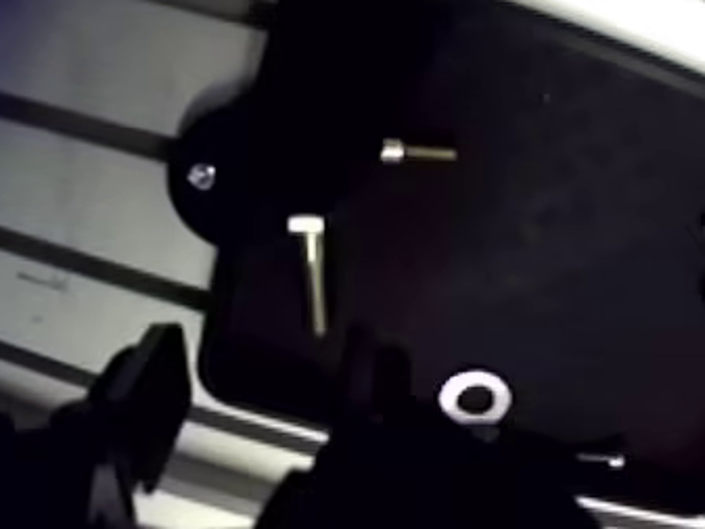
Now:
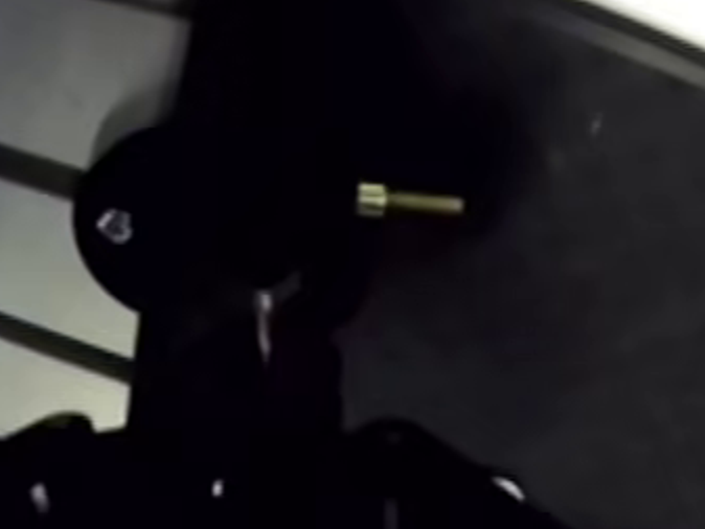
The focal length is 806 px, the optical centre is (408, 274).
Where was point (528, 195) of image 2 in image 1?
[502, 148]
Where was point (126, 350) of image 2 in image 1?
[201, 282]
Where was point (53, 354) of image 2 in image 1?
[135, 289]
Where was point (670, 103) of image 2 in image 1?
[600, 80]
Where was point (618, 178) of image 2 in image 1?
[566, 134]
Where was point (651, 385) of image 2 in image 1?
[600, 293]
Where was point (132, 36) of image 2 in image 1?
[217, 38]
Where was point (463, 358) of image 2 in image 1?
[459, 273]
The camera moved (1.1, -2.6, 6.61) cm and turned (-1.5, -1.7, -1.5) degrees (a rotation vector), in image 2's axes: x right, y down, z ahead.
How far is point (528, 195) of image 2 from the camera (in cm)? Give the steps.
Same point in image 1: (502, 148)
Lens distortion: small
Corrected for the turn = (502, 148) rotated by (1.5, 1.7, 1.5) degrees = (530, 129)
Shift in y = 129 - 195 = -66 px
Pixels from centre = 129 - 274 = -145 px
Depth = (focal length · move down - pixels from centre · move ahead) / shift = (806 · (-2.6) - (-145) · 6.61) / (-66) = (-2095.6 - (-958.45)) / (-66) = -1137.15 / (-66) = 17.2 cm
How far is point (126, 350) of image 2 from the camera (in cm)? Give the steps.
Same point in image 1: (201, 282)
Lens distortion: too large to triangulate
Depth ≈ 19.9 cm
